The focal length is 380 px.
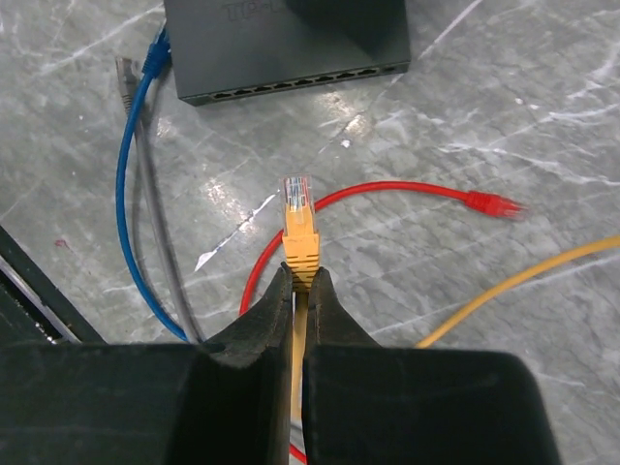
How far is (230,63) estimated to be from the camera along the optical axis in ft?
0.83

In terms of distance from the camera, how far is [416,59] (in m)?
0.26

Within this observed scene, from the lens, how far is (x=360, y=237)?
282 millimetres

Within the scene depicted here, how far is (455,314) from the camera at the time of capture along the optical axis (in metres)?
0.28

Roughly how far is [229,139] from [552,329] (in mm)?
275

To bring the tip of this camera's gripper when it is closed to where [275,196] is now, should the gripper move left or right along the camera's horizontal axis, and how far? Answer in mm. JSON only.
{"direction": "left", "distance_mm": 26}

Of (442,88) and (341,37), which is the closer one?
(341,37)

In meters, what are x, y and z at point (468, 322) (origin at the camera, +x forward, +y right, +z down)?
(0.279, 0.111, 0.067)

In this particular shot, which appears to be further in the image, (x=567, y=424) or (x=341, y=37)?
(x=567, y=424)

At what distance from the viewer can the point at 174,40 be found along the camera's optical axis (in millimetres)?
256

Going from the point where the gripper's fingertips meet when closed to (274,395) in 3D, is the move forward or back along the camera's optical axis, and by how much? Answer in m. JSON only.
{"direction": "back", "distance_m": 0.084}

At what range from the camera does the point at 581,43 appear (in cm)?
25.1

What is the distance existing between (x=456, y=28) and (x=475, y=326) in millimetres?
211

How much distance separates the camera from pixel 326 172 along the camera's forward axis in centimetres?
27.9

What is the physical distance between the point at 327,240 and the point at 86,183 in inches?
7.82

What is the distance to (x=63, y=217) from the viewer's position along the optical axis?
30.8cm

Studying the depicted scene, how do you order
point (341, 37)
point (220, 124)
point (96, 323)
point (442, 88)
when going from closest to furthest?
point (341, 37) < point (442, 88) < point (220, 124) < point (96, 323)

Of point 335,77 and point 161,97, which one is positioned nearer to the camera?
point 335,77

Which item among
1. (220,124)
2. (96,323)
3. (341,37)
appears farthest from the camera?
(96,323)

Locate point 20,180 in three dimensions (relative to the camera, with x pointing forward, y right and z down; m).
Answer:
(0.310, -0.243, -0.041)

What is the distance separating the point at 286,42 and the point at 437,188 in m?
0.14

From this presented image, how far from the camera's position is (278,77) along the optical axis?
0.824 feet

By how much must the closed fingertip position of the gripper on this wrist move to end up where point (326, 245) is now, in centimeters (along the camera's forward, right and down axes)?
(13.6, 1.3, -0.7)

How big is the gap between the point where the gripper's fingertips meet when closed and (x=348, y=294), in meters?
0.14

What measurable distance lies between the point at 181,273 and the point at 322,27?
0.678 feet

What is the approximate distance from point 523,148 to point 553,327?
0.13 m

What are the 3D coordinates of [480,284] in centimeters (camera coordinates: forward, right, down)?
(27.5, 11.8, 3.9)
